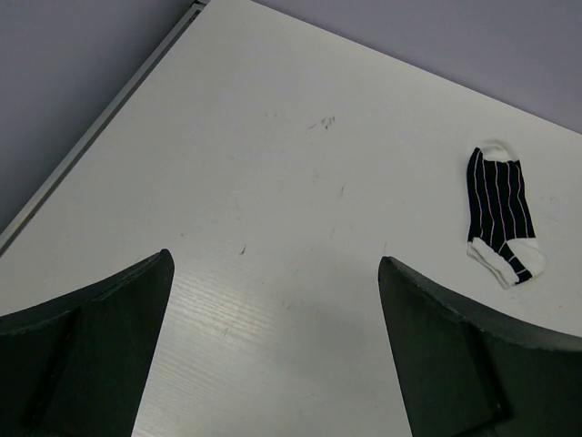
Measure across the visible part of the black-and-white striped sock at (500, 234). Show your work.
True size ≈ 18.8 cm
Edges: (477, 146), (514, 284)
Apparent size = √((514 − 477)² + (284 − 146)²) = 143 px
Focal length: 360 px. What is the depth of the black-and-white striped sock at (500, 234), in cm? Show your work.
Distance = focal length × true size / apparent size = 360 × 18.8 / 143 = 47.3 cm
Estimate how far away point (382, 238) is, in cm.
42.4
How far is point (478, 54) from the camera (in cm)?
50.6
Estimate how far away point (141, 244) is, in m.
0.38
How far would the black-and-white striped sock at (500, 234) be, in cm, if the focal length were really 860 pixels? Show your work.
Distance = focal length × true size / apparent size = 860 × 18.8 / 143 = 113.1 cm
